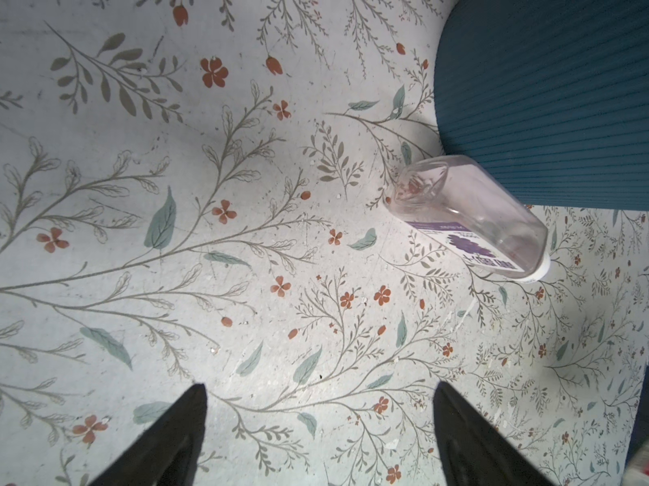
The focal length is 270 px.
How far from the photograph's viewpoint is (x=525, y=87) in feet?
0.60

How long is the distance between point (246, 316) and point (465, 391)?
0.26 metres

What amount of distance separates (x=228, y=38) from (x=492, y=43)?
18.1 centimetres

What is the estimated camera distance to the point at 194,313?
175 mm

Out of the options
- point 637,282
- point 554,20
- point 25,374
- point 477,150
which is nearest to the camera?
point 25,374

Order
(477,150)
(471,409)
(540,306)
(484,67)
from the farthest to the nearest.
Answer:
(540,306) > (477,150) > (484,67) > (471,409)

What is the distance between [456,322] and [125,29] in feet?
1.11

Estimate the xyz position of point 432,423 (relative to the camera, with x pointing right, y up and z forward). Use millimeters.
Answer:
(111, -174, 284)

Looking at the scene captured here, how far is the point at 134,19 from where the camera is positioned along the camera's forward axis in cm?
14.8

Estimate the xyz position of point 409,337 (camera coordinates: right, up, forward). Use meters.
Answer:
(0.080, -0.084, 0.260)

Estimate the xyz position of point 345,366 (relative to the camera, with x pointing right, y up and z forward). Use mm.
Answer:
(17, -97, 231)

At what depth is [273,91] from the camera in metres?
0.18

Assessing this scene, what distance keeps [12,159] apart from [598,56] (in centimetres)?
30.4

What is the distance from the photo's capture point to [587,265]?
1.297ft

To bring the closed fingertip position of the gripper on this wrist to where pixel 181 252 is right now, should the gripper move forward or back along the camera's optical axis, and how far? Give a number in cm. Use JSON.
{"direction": "forward", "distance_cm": 7.5}

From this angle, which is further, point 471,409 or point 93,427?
point 93,427

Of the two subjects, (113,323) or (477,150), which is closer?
(113,323)

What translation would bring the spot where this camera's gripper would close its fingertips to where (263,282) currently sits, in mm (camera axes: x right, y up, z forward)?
(-40, 24, 100)

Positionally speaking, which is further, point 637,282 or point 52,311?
point 637,282

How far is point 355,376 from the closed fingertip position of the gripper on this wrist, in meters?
0.16

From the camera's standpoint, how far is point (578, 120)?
0.540 ft

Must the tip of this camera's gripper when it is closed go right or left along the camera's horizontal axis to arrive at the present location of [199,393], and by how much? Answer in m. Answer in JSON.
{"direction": "left", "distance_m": 0.038}

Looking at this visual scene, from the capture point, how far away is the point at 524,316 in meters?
0.34

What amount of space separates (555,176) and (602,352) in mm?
421

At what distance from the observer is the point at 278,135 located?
0.617 ft

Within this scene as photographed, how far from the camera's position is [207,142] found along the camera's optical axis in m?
0.17

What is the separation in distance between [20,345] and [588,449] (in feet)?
2.34
